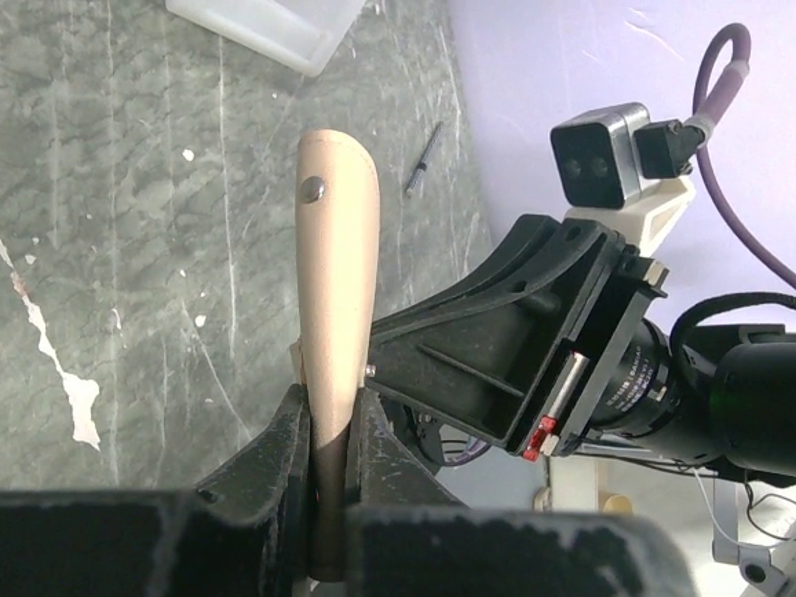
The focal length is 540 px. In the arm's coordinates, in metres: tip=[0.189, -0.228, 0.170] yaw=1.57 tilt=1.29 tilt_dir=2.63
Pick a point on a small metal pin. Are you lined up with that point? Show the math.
Small metal pin: pixel (313, 189)
Spot straight below the gripper: (48, 400)
Gap right in the image ≈ -0.036 m (measured in the arm's xy plane; from this camera angle, the point appears right of the landing spot)
Gap up in the image ≈ 0.048 m
Image right, in the arm's axes = (cos(yaw), sin(yaw)) = (cos(1.57), sin(1.57)) = (0.001, 1.000)
Image up, in the arm's axes = (-sin(yaw), cos(yaw)) = (-1.000, 0.001)
Move = gap right · image right + gap up · image up = -0.036 · (0.001, 1.000) + 0.048 · (-1.000, 0.001) = (-0.048, -0.036) m
New position = tip + move = (0.189, -0.228) + (-0.048, -0.036) = (0.141, -0.264) m
Length of the move = √((-0.048)² + (-0.036)²) = 0.060 m
Lined up (within 0.02 m)? 0.060 ≥ 0.02, so no
